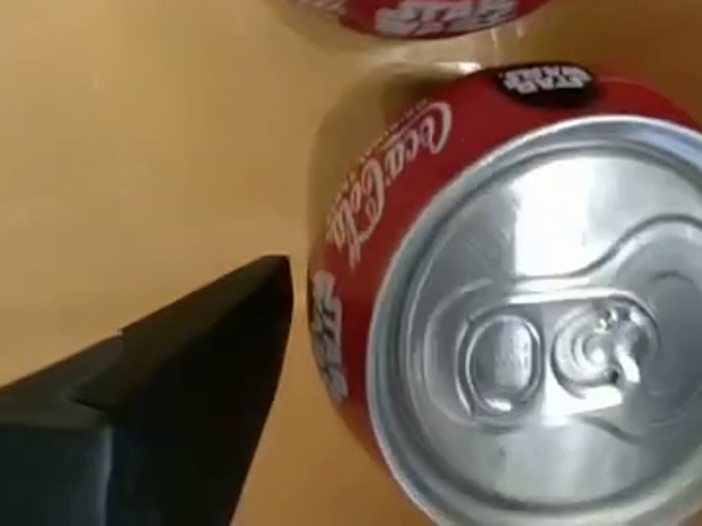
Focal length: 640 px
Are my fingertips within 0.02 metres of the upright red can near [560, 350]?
no
